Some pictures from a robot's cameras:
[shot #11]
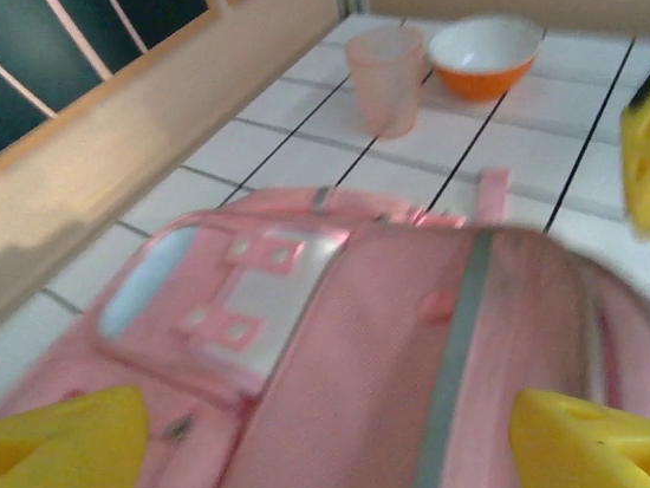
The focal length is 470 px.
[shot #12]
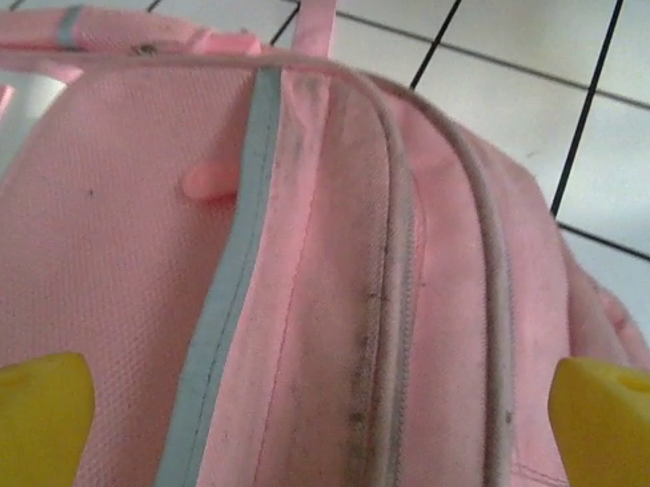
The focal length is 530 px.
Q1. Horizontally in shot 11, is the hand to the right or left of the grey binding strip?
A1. left

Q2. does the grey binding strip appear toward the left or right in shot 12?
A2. left

